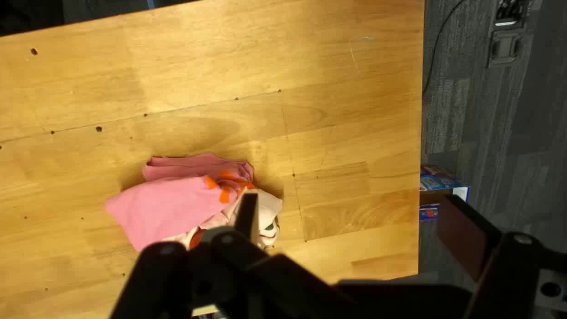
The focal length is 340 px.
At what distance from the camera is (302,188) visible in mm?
609

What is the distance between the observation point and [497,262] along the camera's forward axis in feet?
0.314

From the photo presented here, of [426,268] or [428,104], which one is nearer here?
[428,104]

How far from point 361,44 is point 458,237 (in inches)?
16.56

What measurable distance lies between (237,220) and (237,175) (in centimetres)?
40.0

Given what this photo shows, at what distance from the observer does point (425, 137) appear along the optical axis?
1.589 m

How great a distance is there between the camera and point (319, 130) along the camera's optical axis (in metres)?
0.561

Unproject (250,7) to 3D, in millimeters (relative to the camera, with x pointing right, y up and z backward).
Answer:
(-47, 212, -471)

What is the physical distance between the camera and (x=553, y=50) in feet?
4.753

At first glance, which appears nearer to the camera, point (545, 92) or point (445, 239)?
point (445, 239)

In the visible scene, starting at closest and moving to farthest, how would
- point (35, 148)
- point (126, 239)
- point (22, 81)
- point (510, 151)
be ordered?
1. point (22, 81)
2. point (35, 148)
3. point (126, 239)
4. point (510, 151)

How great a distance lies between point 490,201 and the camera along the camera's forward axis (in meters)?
1.774

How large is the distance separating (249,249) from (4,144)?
59.9cm

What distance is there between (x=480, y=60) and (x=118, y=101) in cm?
148.2

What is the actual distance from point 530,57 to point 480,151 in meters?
0.457

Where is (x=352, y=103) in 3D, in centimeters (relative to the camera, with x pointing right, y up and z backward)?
(11.1, 9.0, -54.5)

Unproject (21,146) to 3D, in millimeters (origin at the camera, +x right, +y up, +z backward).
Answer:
(-412, 21, -533)

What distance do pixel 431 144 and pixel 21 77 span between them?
5.119ft

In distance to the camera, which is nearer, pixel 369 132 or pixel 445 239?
pixel 445 239

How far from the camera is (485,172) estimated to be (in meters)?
1.694

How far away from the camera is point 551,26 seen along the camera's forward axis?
4.610ft

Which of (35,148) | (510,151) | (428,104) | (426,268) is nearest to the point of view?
(35,148)

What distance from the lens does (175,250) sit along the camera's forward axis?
107 millimetres
